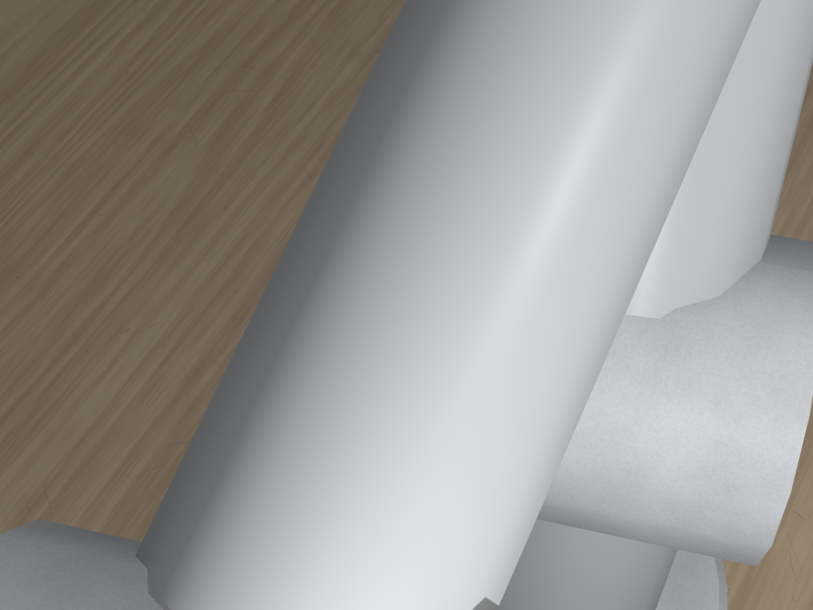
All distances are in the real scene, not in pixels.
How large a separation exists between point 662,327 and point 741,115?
6.0cm

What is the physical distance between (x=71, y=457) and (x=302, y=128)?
21.5 centimetres

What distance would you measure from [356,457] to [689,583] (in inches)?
11.78

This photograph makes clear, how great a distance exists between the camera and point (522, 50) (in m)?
0.292

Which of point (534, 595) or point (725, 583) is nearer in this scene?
point (534, 595)

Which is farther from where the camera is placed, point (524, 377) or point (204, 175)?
point (204, 175)

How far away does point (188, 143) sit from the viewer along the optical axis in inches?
28.28

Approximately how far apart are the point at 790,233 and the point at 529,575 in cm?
29.0

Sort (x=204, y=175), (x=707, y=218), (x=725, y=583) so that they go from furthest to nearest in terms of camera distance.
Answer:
(x=204, y=175)
(x=725, y=583)
(x=707, y=218)

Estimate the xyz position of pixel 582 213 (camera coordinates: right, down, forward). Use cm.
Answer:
(3.6, -1.9, 29.0)

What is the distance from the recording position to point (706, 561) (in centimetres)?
54.5

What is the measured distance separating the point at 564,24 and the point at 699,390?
0.127m

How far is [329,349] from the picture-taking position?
0.923ft

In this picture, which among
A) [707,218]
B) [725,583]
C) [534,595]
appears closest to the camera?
[707,218]

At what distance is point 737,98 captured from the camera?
1.197 feet

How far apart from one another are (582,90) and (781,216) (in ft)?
1.415

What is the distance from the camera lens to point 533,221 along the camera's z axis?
0.286 metres

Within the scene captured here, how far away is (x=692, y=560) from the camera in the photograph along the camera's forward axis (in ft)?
1.788

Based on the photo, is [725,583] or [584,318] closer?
[584,318]

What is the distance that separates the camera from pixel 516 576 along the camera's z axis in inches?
18.74

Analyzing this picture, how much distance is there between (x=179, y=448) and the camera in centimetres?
61.1

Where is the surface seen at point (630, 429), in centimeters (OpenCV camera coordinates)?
(6.1, 3.4, 38.4)

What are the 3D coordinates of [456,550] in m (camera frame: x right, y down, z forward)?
(0.010, 0.048, 0.280)
